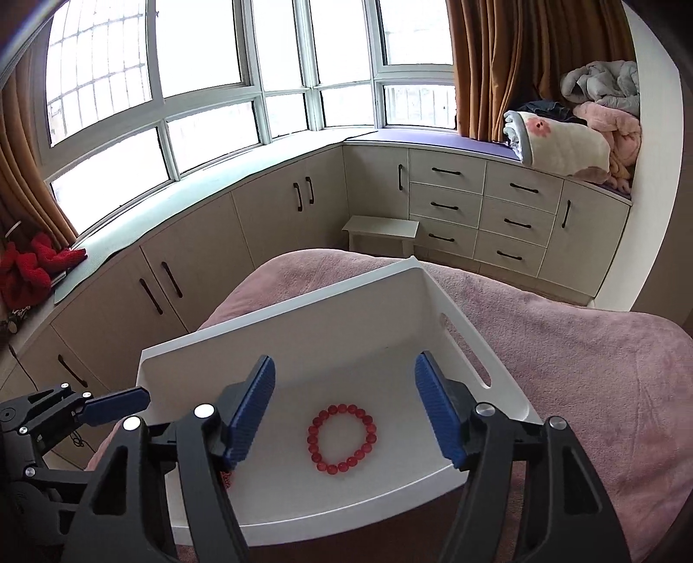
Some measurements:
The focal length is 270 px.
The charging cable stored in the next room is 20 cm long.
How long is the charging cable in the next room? The charging cable is 20 cm long.
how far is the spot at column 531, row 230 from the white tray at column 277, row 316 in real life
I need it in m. 1.196
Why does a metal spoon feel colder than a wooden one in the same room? Metal conducts heat away from your skin faster than wood does.
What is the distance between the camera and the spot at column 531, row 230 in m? 0.966
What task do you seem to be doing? Picking up an item from a container
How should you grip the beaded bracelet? Gently, without pulling on its string
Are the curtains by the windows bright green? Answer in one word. No
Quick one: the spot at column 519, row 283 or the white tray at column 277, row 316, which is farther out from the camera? spot at column 519, row 283
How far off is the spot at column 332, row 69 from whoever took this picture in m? 1.499
